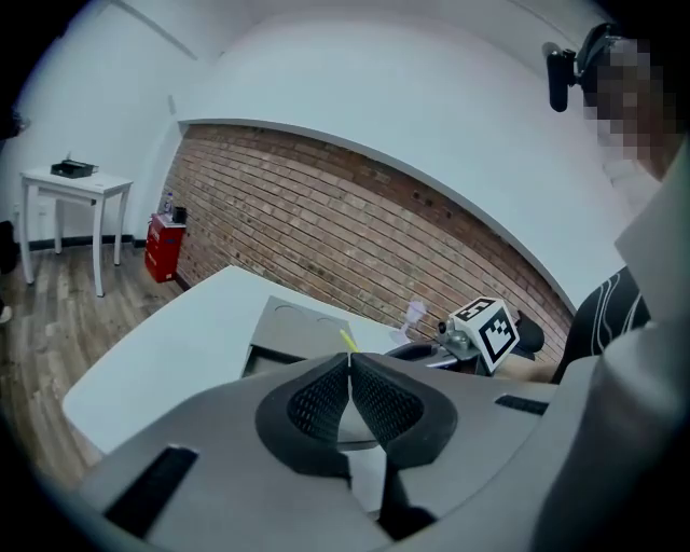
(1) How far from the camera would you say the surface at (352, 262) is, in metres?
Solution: 0.819 m
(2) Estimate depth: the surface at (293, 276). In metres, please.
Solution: 0.881 m
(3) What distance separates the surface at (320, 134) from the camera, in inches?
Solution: 25.0 in
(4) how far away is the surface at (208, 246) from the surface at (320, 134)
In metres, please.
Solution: 1.043 m
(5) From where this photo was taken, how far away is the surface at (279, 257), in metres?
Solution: 0.879 m
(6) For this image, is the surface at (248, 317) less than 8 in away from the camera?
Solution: no
